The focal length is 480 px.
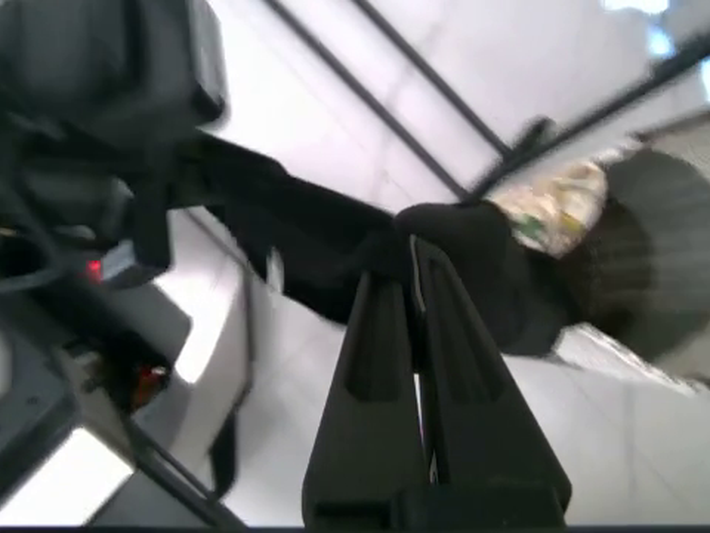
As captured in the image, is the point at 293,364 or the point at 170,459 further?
the point at 293,364

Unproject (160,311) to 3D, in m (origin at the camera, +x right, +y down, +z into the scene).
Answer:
(-0.239, 0.055, 0.590)

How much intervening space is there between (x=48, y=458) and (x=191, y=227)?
1.071 feet

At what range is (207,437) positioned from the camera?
0.606 metres

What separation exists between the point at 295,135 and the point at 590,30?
758mm

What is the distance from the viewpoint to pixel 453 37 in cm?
102.2

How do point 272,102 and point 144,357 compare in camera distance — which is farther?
point 272,102

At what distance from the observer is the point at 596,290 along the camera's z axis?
95.5cm

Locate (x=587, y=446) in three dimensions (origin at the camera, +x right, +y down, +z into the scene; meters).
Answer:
(0.483, 0.373, 0.976)

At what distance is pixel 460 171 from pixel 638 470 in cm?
73.8

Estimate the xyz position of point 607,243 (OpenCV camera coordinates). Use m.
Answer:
(0.504, -0.046, 0.943)

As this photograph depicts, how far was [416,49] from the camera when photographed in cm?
99.9

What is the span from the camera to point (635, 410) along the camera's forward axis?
3.311ft

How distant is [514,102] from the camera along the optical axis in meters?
1.037

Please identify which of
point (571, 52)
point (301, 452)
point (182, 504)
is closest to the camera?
point (182, 504)

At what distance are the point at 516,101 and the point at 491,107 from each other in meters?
0.066

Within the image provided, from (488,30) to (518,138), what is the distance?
25.2 cm

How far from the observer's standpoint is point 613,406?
3.275ft

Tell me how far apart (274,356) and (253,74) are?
0.530 meters

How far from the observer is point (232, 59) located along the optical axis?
0.907 metres

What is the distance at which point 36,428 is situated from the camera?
1.165 ft

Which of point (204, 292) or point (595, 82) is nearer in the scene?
point (204, 292)

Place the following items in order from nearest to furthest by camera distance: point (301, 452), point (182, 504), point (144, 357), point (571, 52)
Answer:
point (182, 504) → point (144, 357) → point (301, 452) → point (571, 52)
